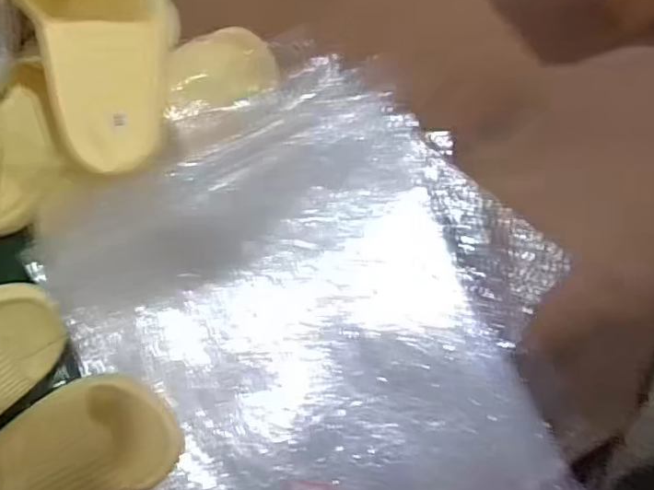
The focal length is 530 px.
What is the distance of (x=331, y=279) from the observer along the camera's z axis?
46.2cm

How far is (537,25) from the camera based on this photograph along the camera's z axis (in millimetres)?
582

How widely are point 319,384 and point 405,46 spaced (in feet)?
1.04

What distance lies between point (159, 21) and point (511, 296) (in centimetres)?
37.1

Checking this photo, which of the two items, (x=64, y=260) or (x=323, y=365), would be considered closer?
(x=64, y=260)

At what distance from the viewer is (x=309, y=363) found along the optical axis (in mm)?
449

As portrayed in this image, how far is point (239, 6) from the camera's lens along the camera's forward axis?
1.735ft

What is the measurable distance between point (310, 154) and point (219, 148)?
3.01 inches

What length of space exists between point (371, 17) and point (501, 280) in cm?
26.9

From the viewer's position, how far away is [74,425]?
370mm

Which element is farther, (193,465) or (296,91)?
(296,91)

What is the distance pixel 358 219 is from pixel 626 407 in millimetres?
318

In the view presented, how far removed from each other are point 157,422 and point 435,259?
0.27 m

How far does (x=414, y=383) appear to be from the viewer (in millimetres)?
463

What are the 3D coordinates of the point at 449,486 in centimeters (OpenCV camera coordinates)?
(10.2, 20.5, 46.0)

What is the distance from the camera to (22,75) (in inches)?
17.52

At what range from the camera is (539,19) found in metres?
0.58

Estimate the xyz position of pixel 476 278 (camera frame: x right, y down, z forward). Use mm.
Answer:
(129, 31, 493)

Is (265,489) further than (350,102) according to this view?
No

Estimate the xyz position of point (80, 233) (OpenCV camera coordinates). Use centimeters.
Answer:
(-20.1, -1.0, 41.2)

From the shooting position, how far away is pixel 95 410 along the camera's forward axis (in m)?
0.38
